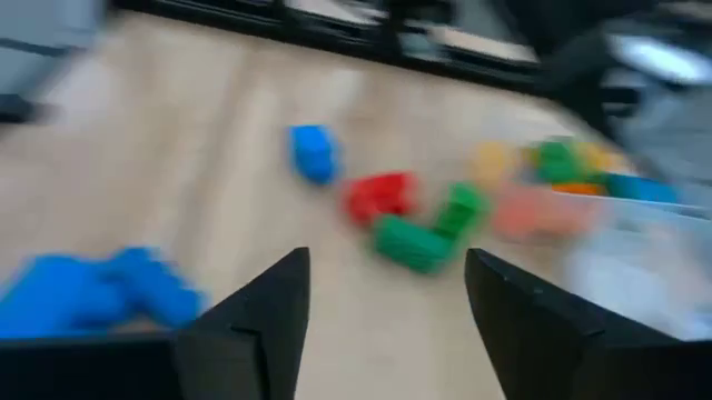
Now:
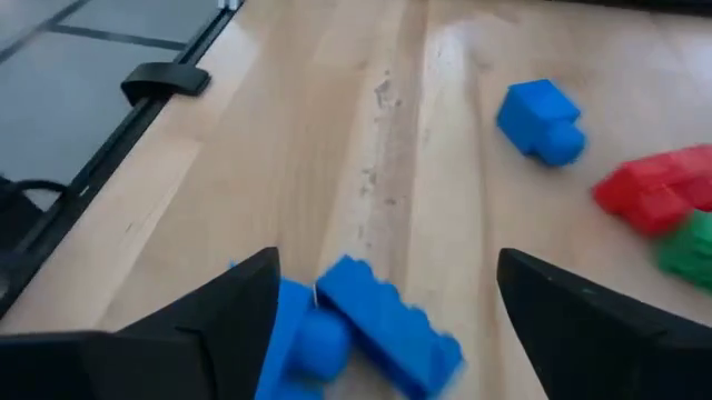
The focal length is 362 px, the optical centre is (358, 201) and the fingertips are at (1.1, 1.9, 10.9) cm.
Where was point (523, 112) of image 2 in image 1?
[298, 146]
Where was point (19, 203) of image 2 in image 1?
out of view
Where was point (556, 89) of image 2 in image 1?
[319, 132]
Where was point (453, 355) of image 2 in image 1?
[195, 301]
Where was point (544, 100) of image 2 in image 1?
[310, 139]
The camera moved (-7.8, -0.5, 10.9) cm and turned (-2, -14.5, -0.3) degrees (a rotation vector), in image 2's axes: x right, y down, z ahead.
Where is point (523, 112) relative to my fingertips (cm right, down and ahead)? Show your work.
In image 1: (298, 146)
Lens distortion: small
Corrected for the turn = (298, 146) rotated by (2, 14.5, 0.3) degrees = (390, 133)
Shift in x = 390 − 523 = -133 px
Pixels from centre = 390 − 358 = 32 px
Depth = (focal length × move right − pixels from centre × move ahead) / shift = (362 × (-7.8) − 32 × 10.9) / (-133) = (-2823.6 − 348.8) / (-133) = -3172.4 / (-133) = 23.9 cm
Right of the camera = (x − centre x) × depth / focal length = (523 − 358) × 23.9 / 362 = 10.9 cm
Down from the camera = (y − centre y) × depth / focal length = (112 − 201) × 23.9 / 362 = -5.9 cm
From the fingertips = (right, down, depth) − fingertips = (10.9, -5.9, 23.9) − (1.1, 1.9, 10.9) = (9.8, -7.8, 13.0) cm
Between the fingers? no
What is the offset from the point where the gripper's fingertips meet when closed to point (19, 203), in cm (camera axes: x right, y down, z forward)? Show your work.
In image 1: out of view, so can't triangulate
Depth by eye ≈ 19.2 cm
Right of the camera ≈ -18.2 cm
Down from the camera ≈ 0.1 cm
From the fingertips = (right, down, depth) − fingertips = (-18.2, 0.1, 19.2) − (1.1, 1.9, 10.9) = (-19.3, -1.8, 8.3) cm
Between the fingers? no
